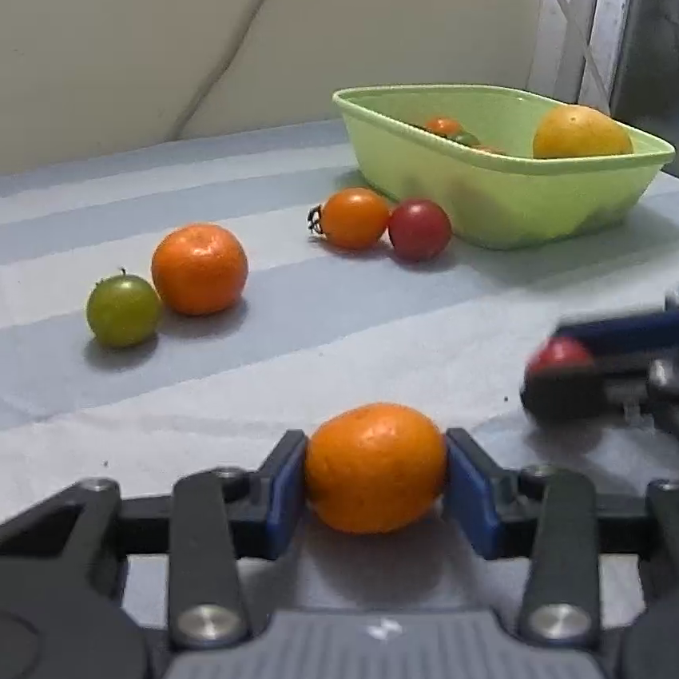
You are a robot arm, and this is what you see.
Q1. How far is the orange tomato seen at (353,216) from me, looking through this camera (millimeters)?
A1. About 274 mm.

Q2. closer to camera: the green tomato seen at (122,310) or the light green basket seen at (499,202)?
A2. Closer: the green tomato

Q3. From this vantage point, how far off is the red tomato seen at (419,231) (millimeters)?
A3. Roughly 268 mm.

